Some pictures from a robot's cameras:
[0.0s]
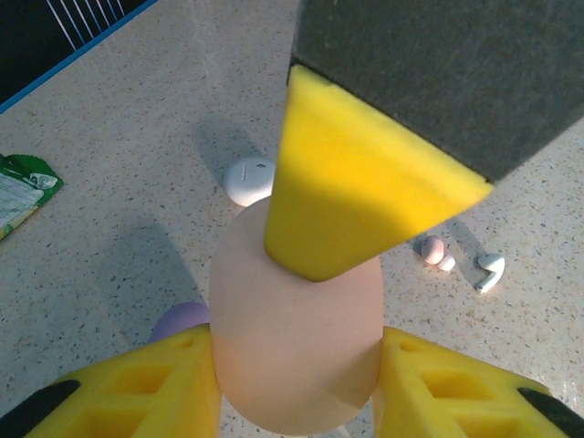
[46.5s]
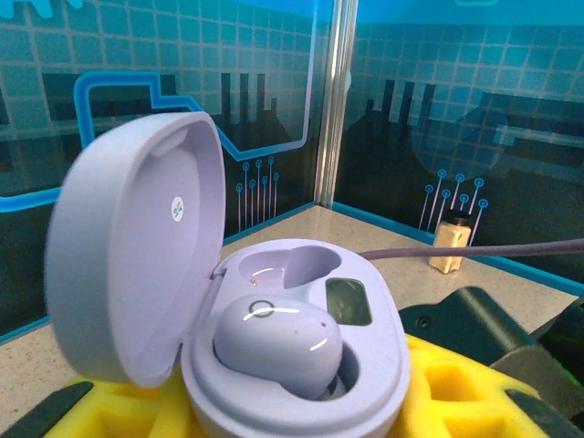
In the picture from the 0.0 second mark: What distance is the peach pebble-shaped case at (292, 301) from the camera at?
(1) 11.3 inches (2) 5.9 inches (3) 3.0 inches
3
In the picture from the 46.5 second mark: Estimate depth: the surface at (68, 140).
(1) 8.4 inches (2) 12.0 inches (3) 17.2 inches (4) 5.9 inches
3
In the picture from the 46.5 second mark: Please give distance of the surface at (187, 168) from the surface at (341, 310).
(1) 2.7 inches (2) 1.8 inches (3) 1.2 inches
2
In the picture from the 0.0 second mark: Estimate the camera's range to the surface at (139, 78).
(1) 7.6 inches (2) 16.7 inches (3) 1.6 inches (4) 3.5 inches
2
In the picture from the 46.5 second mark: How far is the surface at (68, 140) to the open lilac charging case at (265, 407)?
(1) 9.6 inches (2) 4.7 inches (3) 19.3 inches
3
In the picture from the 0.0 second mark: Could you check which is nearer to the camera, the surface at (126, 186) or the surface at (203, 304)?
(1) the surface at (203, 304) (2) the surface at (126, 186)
1
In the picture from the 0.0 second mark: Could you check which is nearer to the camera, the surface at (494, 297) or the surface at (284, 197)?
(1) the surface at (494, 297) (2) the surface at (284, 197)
2
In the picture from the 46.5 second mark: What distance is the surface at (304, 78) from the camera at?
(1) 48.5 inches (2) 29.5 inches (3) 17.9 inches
2
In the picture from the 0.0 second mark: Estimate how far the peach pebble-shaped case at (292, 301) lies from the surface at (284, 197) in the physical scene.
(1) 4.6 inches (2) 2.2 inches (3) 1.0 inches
3
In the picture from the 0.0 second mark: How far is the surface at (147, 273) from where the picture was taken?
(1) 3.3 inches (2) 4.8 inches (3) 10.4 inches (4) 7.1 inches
3
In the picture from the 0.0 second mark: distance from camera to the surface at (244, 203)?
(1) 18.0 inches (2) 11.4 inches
2
